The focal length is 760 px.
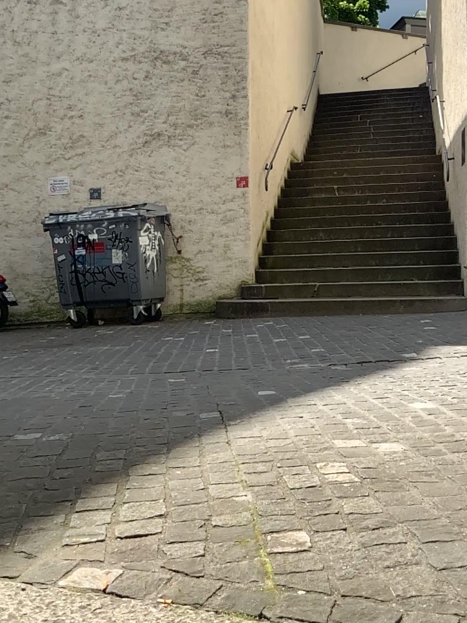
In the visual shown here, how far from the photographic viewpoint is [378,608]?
4.30 feet

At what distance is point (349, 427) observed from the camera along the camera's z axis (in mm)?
2589

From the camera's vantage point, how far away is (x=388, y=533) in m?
1.64

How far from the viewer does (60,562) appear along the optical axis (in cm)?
159

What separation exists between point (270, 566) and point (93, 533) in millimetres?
454

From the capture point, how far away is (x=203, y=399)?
328 cm

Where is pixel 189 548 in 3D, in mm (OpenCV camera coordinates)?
(-94, 507, 1628)

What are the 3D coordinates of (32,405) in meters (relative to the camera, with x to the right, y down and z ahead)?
(-0.86, 0.41, 3.29)

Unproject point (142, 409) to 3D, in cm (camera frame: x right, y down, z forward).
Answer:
(-37, 40, 312)

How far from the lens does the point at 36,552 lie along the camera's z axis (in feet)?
5.44

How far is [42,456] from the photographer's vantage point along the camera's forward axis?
2415 millimetres

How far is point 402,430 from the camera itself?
251 cm

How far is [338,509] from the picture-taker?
5.92 feet
